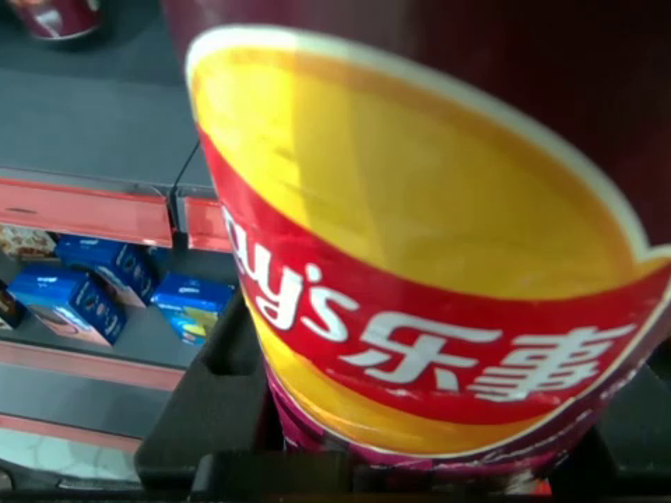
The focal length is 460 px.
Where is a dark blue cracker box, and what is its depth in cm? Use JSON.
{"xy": [60, 294], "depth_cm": 61.9}
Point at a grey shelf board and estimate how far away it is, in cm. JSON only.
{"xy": [48, 397], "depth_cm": 104.7}
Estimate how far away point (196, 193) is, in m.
0.35
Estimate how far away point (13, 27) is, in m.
0.49
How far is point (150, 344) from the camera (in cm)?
68.9
